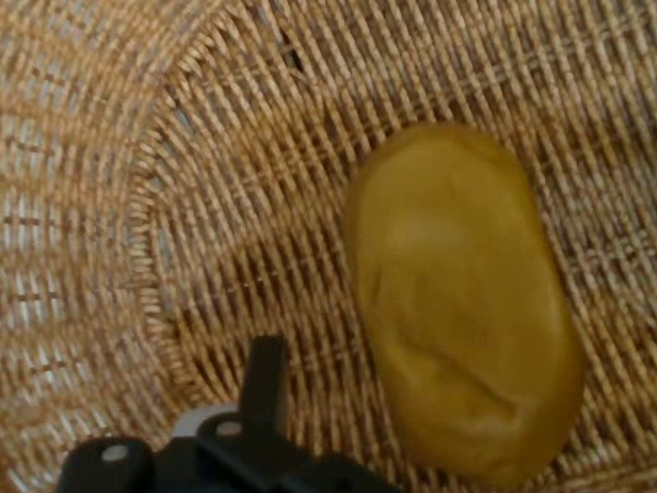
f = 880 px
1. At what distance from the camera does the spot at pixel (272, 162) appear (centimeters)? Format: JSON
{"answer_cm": 27.2}
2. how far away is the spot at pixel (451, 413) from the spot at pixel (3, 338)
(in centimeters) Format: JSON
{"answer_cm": 12.9}
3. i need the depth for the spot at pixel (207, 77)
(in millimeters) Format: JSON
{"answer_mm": 276}
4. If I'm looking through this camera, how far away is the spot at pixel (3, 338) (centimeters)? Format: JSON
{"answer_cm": 25.0}
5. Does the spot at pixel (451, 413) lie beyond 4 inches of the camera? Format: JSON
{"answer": true}
